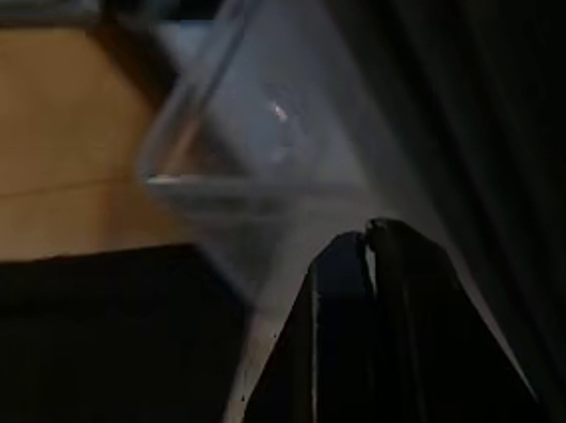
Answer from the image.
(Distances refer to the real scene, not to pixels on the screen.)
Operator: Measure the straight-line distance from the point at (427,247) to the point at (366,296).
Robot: ~12 mm
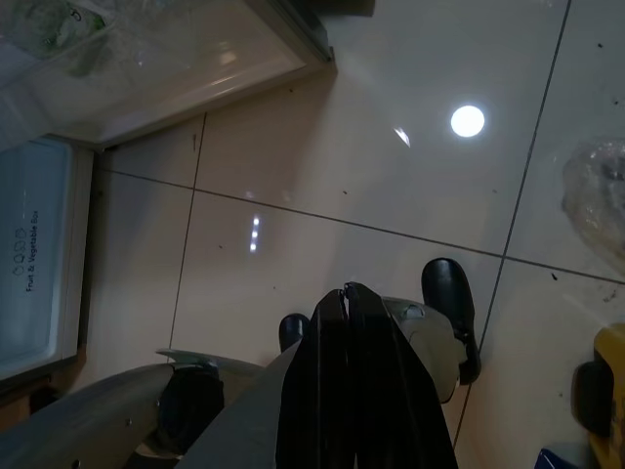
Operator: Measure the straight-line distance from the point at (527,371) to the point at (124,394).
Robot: ~562 mm
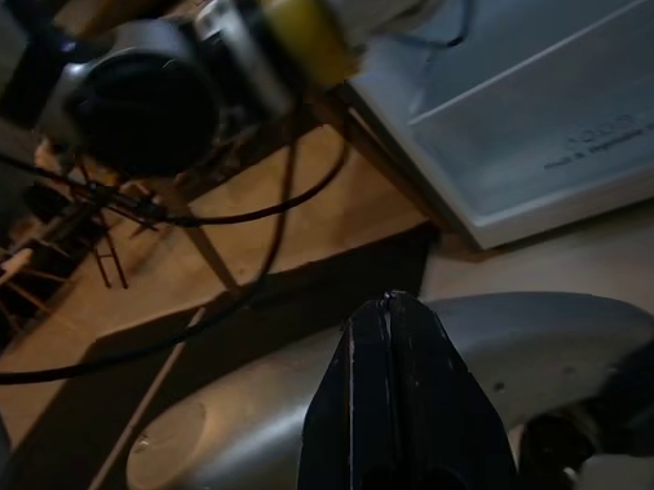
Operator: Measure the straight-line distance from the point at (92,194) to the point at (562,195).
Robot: ~692 mm
